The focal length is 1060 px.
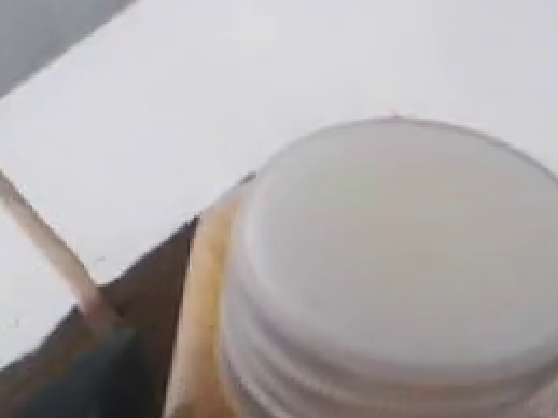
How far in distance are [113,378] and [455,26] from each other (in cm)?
54.7

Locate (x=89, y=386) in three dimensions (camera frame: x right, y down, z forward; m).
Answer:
(-0.018, 0.016, 0.104)

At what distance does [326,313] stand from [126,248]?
0.466 m

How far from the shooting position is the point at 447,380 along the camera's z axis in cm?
8.2

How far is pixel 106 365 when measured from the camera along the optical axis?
4.23 inches

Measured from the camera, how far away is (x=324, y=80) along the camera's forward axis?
60.4 centimetres

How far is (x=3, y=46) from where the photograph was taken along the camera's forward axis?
2.312 ft

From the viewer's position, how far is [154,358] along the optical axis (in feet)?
0.380

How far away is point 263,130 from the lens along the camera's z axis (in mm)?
585

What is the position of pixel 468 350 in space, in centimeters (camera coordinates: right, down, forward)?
(1.5, 1.1, 8.3)

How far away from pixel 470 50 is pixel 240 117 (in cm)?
14.2

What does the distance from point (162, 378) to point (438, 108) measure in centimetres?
48.2

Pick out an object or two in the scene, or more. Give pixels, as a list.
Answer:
- white cap (414,246)

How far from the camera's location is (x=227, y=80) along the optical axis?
0.612 meters

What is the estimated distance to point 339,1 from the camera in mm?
646
